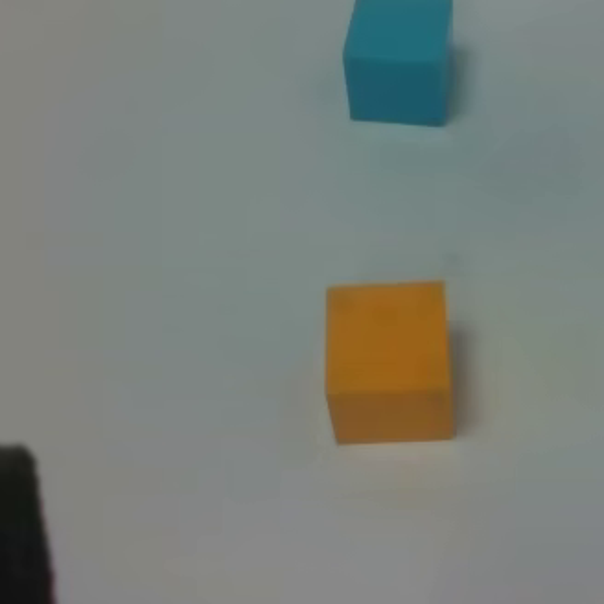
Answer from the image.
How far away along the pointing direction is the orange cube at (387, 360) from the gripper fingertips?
0.22 m
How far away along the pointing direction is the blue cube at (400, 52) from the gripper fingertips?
0.34 m
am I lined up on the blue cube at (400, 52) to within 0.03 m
no
